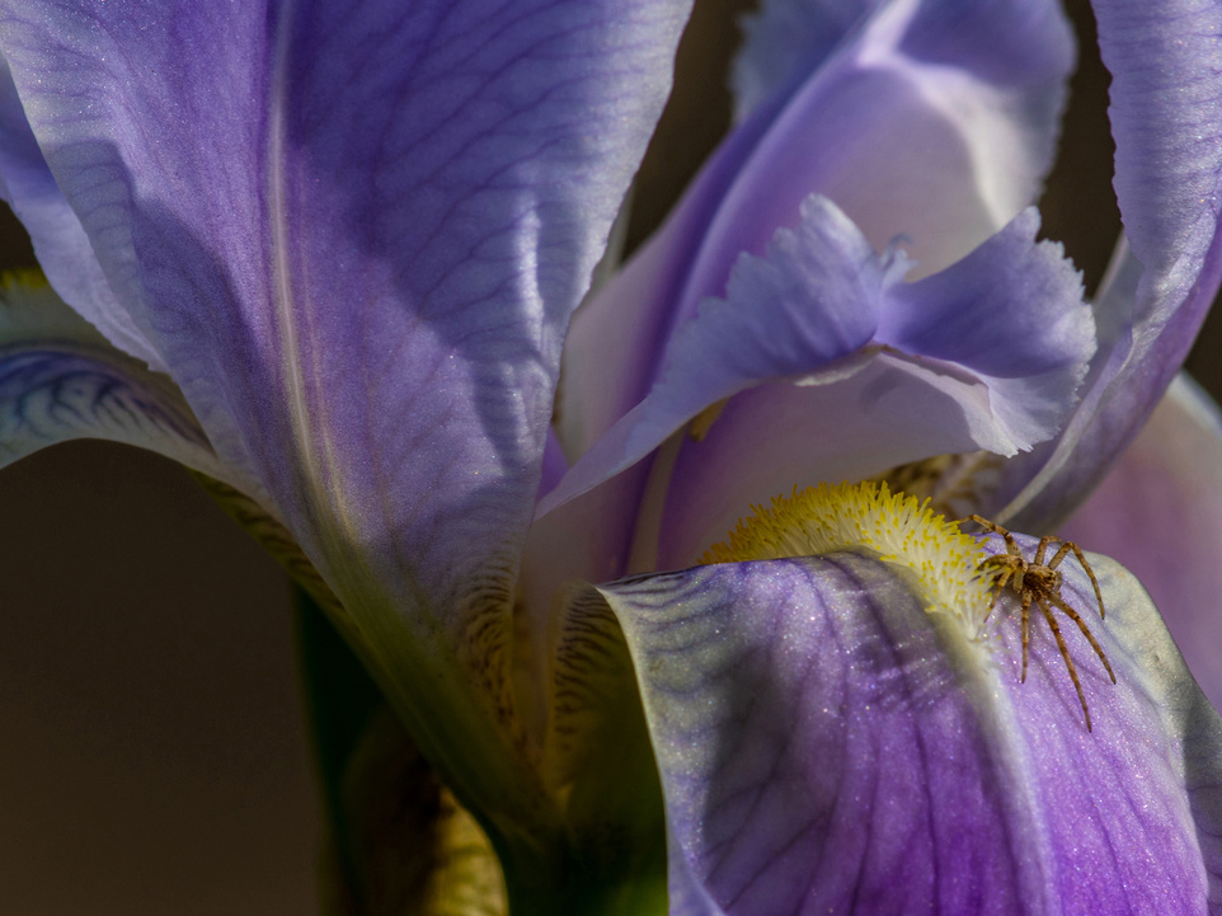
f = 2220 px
1. Tell me: the pollen-like yellow bristle near x=868, y=535 or the purple iris petal near x=850, y=132, which is nearer the camera?
the pollen-like yellow bristle
2. How long would the brown spider near x=1047, y=596 be if I held it up to a ruler, in metres?
0.013 m
3. What's the distance to the brown spider near x=1047, y=596 from the camera position, in metres?
0.126 m
